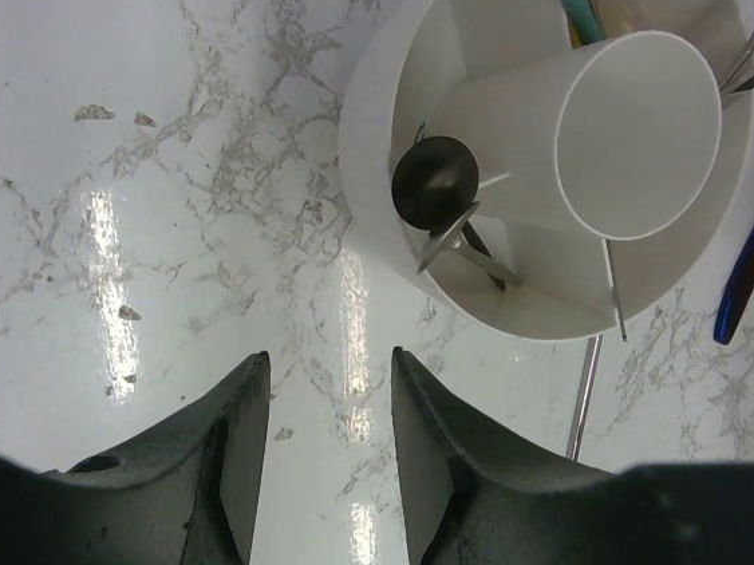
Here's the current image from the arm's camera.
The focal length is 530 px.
required lateral move for the central cup = right
forward fingertip travel left to the central cup (mm) = 104
